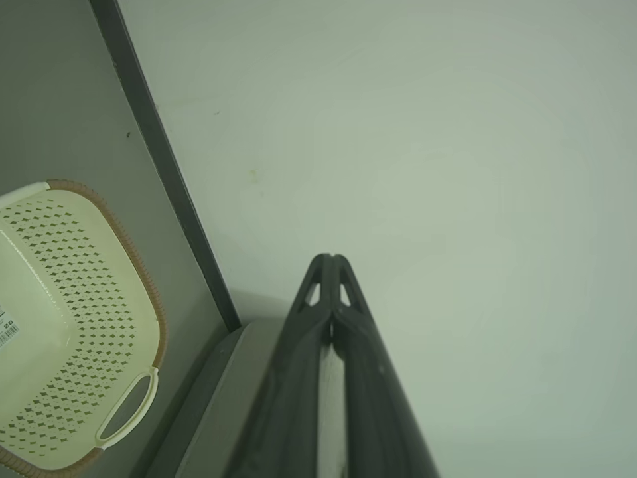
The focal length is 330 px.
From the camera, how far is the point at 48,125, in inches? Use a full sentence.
Relative to the camera, the point at 48,125 sits at a depth of 19.6 inches.
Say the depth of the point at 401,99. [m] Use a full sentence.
The range from the camera to the point at 401,99 is 0.561 meters.
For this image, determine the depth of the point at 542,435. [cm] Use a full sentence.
Seen from the camera, the point at 542,435 lies at a depth of 83.9 centimeters.
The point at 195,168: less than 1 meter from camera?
Yes
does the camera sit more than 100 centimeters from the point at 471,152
No
